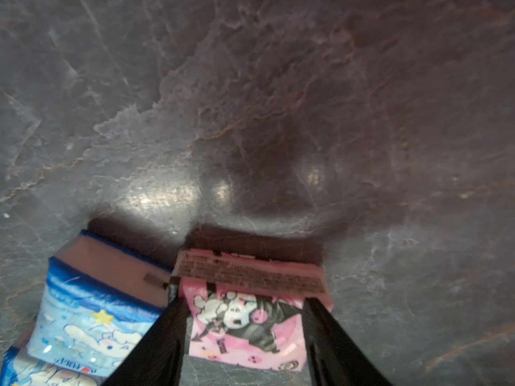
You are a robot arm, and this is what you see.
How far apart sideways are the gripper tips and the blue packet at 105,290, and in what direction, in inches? 2.3 inches to the left
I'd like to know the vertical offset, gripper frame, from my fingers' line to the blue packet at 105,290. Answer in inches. 0.4 inches up
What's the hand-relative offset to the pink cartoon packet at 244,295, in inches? 0.0 inches to the right, 0.3 inches up, 0.1 inches forward
